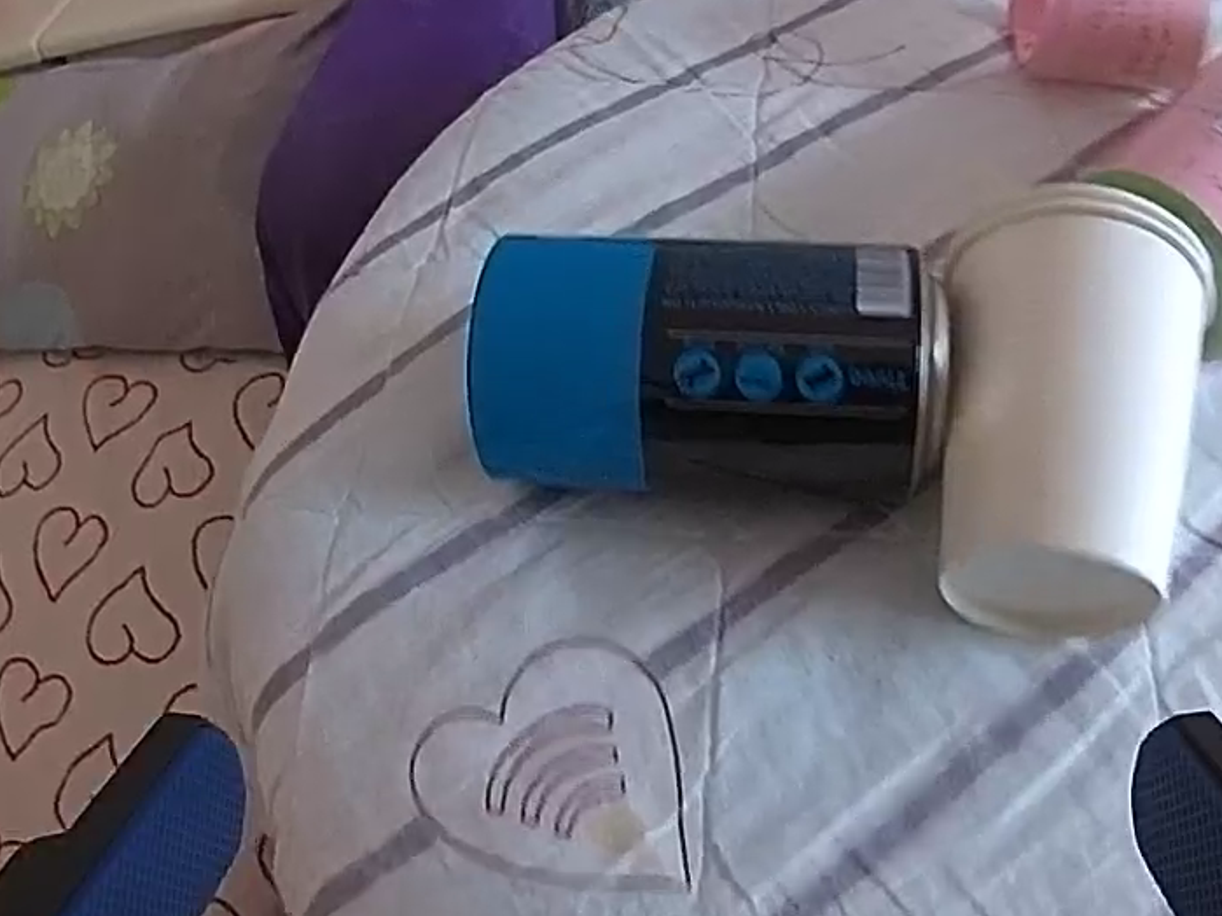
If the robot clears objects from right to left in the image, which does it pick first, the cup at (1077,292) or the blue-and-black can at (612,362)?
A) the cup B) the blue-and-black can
A)
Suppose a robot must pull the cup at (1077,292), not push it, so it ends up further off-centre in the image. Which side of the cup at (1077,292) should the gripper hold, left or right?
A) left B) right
B)
